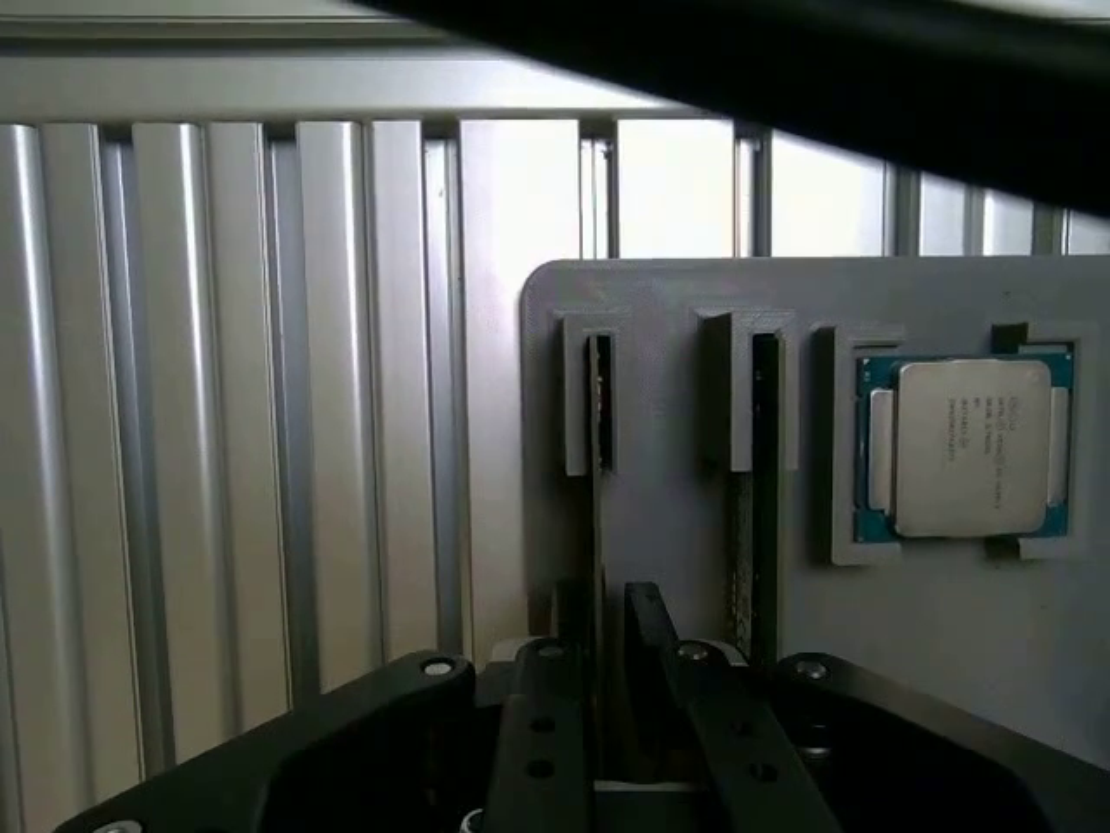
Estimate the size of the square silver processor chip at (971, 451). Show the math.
Real size ≈ 4.2 cm
Edge pixels: (970, 536), (974, 359)
Size in the image = √((974 − 970)² + (536 − 359)²) = 177 px
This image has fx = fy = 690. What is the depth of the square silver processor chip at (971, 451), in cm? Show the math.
Distance = focal length × real size / size in the image = 690 × 4.2 / 177 = 16.4 cm
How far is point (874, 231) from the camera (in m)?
0.178
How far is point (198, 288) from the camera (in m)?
0.172
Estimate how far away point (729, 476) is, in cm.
17.3
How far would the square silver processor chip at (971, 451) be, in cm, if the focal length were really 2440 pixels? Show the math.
Distance = focal length × real size / size in the image = 2440 × 4.2 / 177 = 57.9 cm
